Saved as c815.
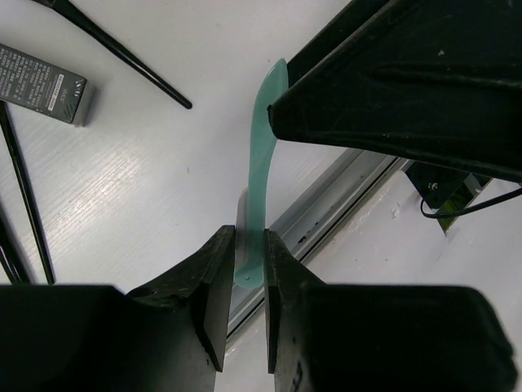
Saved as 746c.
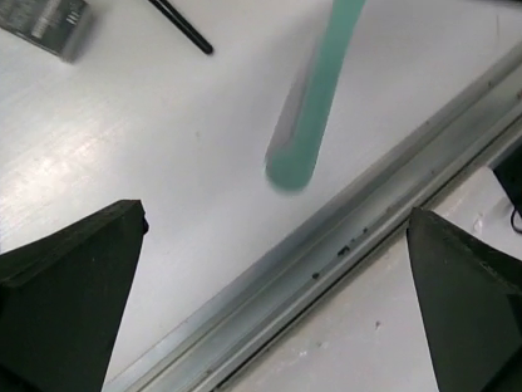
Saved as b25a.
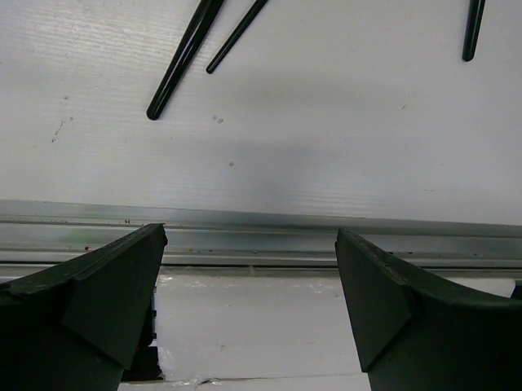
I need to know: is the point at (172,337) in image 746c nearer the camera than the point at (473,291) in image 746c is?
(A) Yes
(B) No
(B) No
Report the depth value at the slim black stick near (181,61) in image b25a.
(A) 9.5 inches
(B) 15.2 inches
(A) 9.5 inches
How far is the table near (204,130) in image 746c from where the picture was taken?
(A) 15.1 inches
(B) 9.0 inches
(A) 15.1 inches
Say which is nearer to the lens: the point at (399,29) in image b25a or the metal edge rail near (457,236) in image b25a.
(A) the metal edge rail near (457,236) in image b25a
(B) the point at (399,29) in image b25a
(B) the point at (399,29) in image b25a
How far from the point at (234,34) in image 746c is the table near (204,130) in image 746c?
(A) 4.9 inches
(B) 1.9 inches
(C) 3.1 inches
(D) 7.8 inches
(C) 3.1 inches
